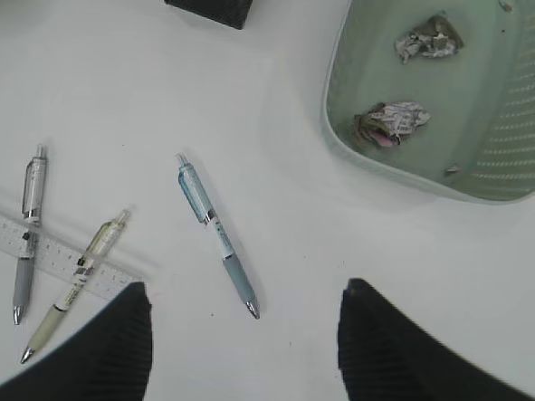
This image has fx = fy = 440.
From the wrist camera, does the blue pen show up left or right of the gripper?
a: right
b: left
b
